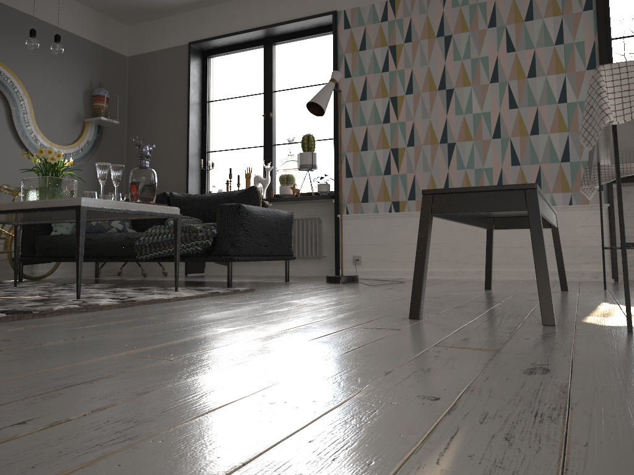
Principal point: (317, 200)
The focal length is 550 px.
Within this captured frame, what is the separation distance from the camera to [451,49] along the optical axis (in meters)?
4.90

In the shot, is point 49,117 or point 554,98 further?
point 49,117

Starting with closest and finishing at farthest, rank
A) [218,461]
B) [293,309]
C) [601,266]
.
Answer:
[218,461] → [293,309] → [601,266]

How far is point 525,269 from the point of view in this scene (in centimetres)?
447

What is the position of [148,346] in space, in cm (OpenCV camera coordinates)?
(-42, 37, 138)

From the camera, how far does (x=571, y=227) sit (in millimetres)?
4354

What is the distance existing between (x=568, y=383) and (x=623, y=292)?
7.96 feet

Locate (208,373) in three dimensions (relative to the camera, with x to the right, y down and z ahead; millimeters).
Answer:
(-207, 333, 1048)

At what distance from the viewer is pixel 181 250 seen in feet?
12.6

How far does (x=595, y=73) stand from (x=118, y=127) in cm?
578

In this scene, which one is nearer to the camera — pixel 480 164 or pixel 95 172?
pixel 480 164

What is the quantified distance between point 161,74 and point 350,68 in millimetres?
2395

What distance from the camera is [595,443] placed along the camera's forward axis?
657 mm

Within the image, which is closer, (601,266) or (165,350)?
(165,350)

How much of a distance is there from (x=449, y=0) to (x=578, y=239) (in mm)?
2362

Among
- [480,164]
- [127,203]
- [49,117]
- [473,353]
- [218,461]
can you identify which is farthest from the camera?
[49,117]

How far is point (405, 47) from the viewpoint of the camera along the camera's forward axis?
5091 mm

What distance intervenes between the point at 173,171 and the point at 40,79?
1610mm

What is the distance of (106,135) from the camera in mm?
6279

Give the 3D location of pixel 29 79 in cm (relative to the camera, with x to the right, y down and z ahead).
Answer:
(-285, -119, 542)

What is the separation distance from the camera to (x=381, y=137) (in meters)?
5.12

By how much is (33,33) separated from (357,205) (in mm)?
2994

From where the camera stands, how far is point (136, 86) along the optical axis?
6.53 m
